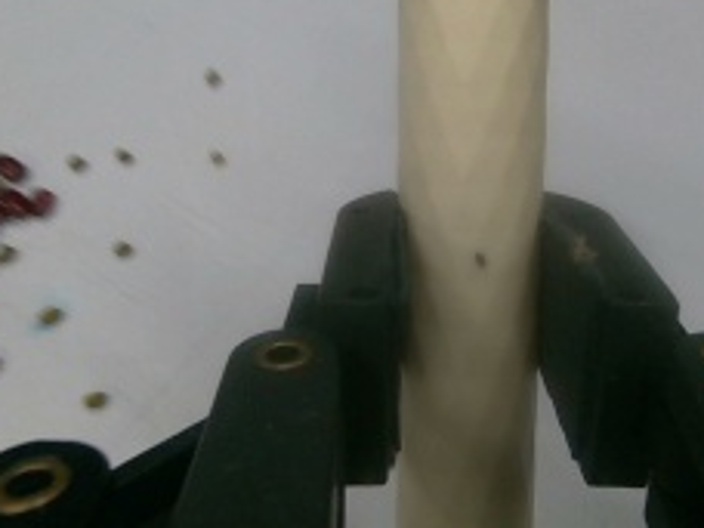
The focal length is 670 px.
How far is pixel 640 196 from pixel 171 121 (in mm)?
169

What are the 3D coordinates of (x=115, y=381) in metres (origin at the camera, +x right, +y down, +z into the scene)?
(-0.065, 0.033, 0.196)

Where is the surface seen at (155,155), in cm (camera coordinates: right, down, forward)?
(-6.9, -3.9, 24.4)

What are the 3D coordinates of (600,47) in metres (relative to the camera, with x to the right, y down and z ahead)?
(0.100, -0.087, 0.257)

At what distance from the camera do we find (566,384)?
0.085 m

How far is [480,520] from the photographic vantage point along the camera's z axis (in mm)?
97

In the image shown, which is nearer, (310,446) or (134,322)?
(310,446)

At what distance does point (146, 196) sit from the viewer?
233 millimetres

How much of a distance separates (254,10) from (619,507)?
235 mm

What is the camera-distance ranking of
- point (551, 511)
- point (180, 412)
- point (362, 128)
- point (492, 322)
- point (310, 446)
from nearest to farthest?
point (310, 446) < point (492, 322) < point (551, 511) < point (180, 412) < point (362, 128)

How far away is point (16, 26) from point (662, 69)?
0.267 meters

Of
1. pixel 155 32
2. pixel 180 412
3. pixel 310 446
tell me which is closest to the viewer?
pixel 310 446

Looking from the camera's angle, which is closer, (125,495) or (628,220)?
(125,495)

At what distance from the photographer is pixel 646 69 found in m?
0.247

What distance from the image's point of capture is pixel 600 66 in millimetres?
251

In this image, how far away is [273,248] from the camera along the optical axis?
21.6 cm

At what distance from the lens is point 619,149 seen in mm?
227

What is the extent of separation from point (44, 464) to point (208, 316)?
0.141m

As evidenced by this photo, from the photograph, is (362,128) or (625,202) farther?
(362,128)

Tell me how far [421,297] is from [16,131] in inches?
8.50

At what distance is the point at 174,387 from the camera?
0.193 meters

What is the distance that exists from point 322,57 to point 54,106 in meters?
0.104

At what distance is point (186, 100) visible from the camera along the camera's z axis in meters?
0.258
